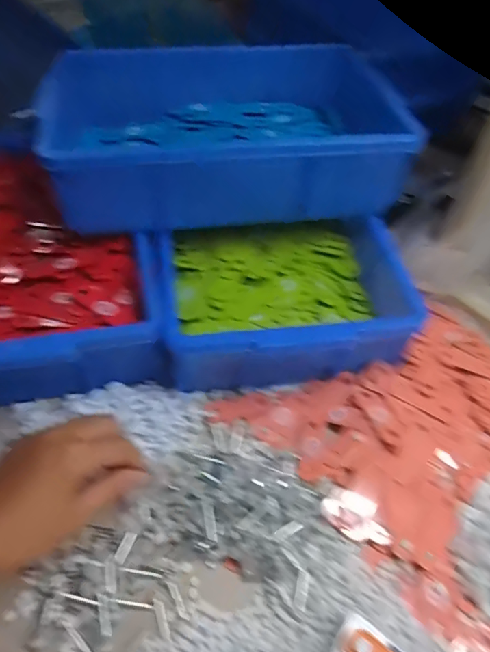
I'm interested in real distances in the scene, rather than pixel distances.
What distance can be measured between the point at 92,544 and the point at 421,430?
0.31m

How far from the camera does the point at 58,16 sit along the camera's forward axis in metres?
1.06

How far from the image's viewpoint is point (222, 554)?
38.7 cm

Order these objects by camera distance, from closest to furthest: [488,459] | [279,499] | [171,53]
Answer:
[279,499]
[488,459]
[171,53]

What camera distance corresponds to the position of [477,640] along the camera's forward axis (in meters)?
0.36

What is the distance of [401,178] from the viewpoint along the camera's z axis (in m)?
0.51

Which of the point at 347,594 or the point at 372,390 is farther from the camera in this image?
the point at 372,390

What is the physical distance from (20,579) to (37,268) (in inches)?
11.22

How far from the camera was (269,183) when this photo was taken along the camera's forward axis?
475mm

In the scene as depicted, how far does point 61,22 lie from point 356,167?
92.7 cm

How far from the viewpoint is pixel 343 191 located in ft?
1.65

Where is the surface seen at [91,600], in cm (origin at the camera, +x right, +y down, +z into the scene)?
(-11.5, 20.5, 36.3)

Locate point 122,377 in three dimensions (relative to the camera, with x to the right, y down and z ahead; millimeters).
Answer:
(-119, 50, 474)

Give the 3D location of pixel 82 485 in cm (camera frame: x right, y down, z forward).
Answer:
(-11.5, 11.3, 34.5)

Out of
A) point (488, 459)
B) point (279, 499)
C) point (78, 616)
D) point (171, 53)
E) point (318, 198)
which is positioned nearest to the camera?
point (78, 616)

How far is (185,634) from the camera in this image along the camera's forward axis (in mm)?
356

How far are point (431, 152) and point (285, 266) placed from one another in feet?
1.19

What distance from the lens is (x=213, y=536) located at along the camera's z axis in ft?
1.27

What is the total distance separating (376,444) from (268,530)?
0.413 ft

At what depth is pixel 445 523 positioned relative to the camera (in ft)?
1.32

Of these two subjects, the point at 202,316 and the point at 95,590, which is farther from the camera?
the point at 202,316

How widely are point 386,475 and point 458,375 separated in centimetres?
14.2

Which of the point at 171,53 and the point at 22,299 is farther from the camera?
the point at 171,53
